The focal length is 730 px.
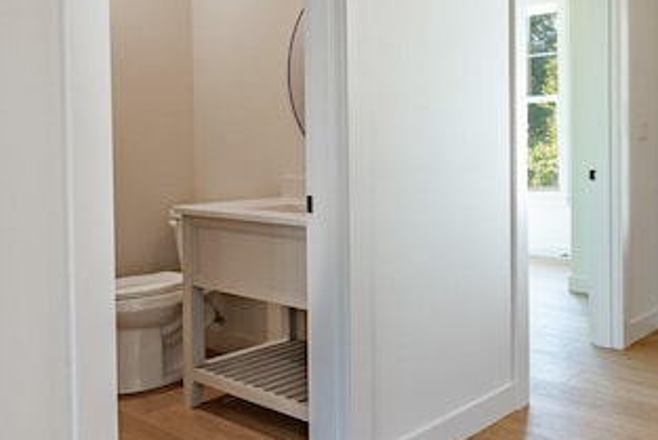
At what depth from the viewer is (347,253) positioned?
217cm

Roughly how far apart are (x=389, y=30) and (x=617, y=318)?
6.88 ft

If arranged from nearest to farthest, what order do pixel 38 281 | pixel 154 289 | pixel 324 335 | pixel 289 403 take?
pixel 38 281 → pixel 324 335 → pixel 289 403 → pixel 154 289

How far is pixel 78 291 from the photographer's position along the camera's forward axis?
164 cm

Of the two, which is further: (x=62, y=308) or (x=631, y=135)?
(x=631, y=135)

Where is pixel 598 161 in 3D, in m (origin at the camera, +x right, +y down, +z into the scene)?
(1.36, -0.29, 3.50)

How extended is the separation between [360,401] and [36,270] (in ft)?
3.38

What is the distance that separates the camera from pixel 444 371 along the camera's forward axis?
254 cm

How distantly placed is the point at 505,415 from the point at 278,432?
0.86 meters

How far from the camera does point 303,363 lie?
3.07m

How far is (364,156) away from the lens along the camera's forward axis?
2178 mm

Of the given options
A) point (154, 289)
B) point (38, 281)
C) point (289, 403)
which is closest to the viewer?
point (38, 281)

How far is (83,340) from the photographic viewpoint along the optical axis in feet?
5.43

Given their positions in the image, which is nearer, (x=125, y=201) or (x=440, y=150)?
(x=440, y=150)

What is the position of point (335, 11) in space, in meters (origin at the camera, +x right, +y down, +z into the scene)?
(0.02, -0.61, 2.11)

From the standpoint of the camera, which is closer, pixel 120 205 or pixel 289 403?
pixel 289 403

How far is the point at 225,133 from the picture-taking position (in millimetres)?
3865

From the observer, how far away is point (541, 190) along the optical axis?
639cm

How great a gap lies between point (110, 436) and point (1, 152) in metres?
0.64

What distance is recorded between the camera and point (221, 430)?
2906mm

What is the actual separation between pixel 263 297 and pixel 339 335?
2.14 ft

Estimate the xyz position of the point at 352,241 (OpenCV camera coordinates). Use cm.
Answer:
(8, 6, 217)

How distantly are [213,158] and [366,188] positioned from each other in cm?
191
